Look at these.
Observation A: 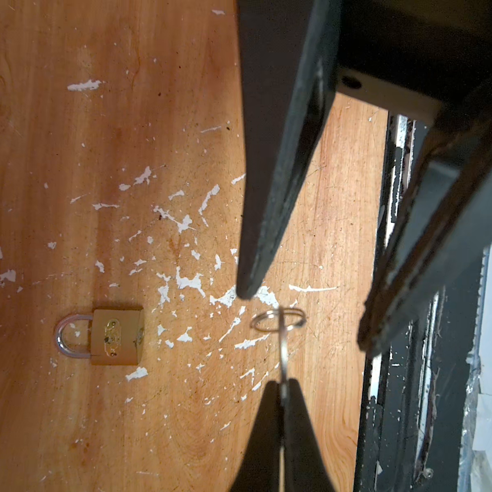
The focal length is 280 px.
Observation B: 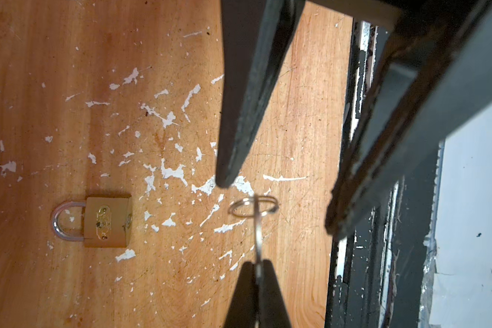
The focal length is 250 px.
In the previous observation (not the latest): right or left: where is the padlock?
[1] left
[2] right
1
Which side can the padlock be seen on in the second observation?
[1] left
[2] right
1
